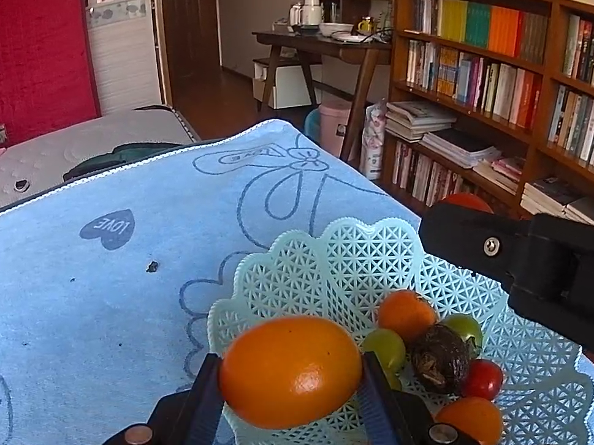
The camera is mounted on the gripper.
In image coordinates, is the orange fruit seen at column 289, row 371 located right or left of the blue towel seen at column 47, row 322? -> right
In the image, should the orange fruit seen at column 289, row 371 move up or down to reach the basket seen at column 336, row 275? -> up
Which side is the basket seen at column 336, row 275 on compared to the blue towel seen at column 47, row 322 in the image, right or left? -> right
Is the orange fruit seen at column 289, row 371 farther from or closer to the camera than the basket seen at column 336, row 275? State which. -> closer
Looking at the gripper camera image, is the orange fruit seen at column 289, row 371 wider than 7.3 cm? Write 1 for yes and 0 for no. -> 0
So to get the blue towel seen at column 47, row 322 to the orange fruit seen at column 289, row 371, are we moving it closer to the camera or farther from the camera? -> closer
